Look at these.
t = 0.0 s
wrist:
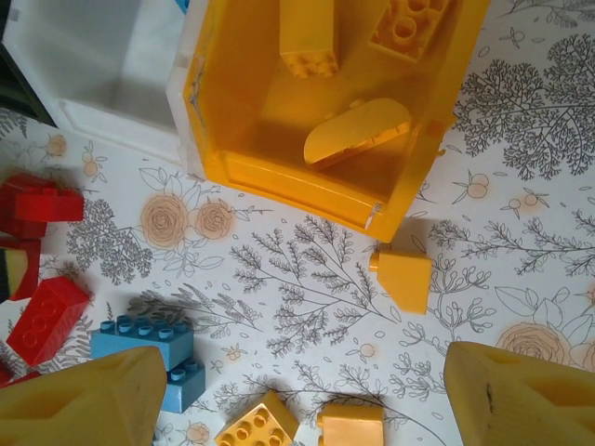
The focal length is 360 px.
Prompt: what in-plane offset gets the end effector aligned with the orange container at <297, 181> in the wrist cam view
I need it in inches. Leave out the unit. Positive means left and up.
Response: (0.1, 0.3)

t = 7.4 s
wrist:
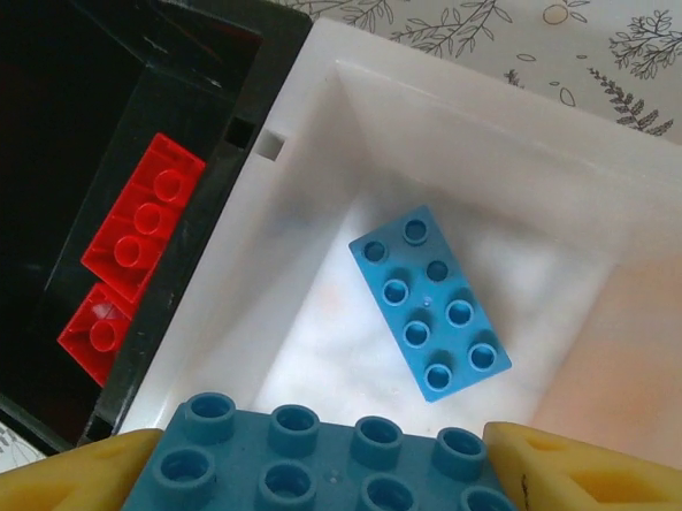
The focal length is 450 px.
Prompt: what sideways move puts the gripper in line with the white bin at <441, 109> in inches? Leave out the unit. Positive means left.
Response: -1.1

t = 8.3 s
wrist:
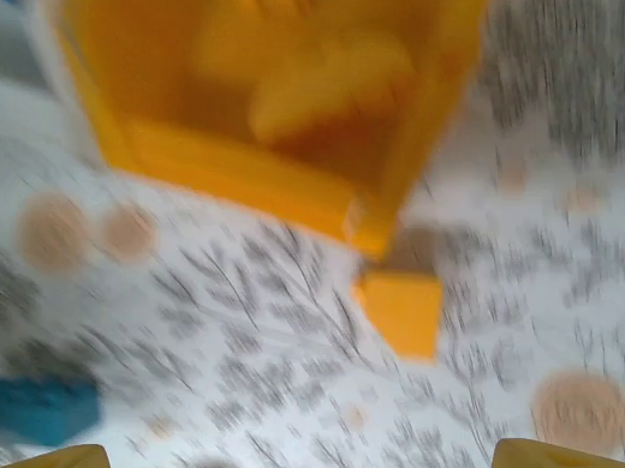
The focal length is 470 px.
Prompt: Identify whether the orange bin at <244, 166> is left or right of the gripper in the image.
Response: left

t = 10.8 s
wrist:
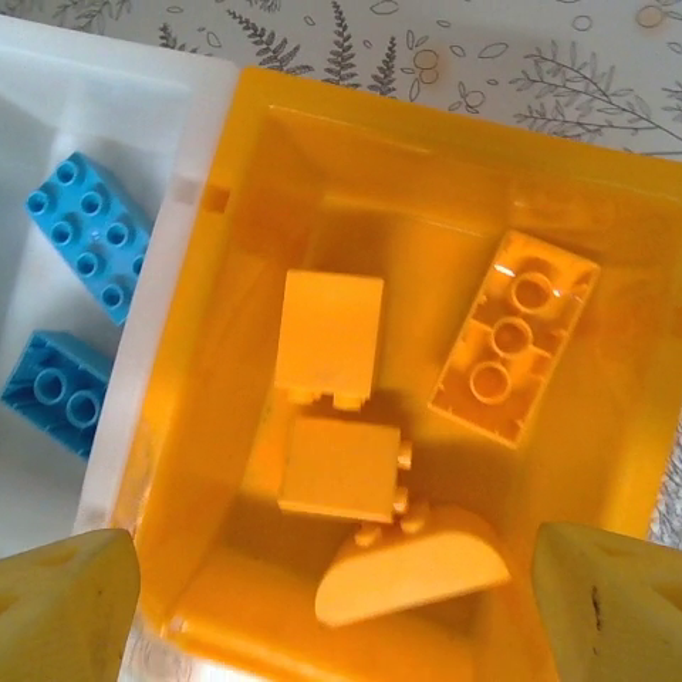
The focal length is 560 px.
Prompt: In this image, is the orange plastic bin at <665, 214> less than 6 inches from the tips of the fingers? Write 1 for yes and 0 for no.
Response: 1

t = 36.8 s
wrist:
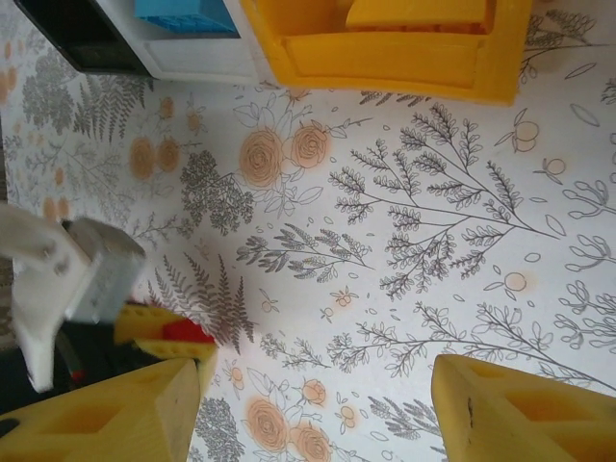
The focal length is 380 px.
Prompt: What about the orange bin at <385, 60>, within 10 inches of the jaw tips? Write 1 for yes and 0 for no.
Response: 1

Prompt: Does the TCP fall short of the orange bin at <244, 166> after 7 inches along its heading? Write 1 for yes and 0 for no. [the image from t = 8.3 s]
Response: 0

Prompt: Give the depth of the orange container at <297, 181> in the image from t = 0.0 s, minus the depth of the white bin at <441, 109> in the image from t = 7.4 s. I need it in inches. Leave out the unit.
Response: 3.7

